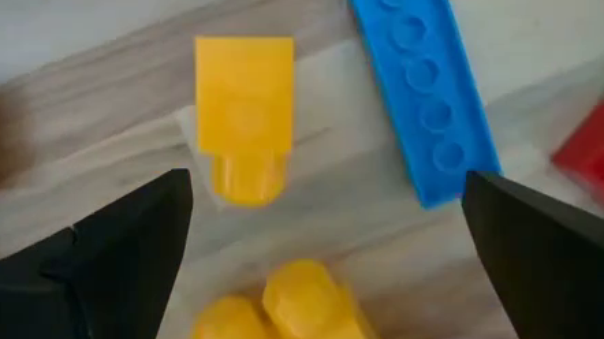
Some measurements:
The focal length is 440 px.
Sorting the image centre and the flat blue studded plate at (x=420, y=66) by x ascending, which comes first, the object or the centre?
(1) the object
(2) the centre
(2) the centre
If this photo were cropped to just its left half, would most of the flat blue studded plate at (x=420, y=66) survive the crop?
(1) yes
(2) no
(2) no
